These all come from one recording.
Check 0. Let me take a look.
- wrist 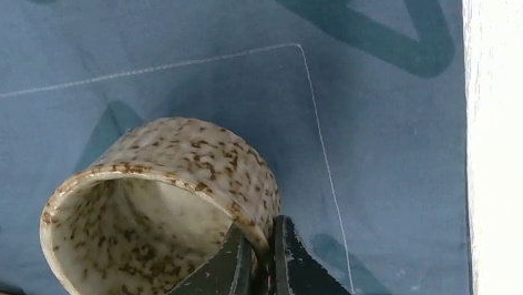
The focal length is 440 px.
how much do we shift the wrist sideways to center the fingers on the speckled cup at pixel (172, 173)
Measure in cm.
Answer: left 2.4cm
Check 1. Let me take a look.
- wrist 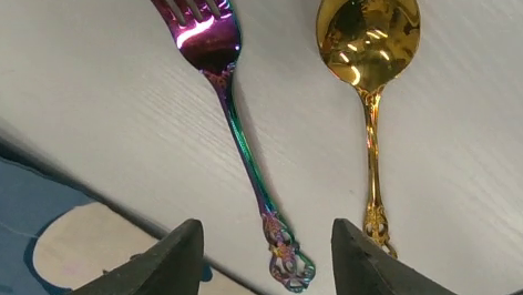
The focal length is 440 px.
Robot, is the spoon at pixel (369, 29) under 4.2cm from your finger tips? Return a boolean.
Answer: false
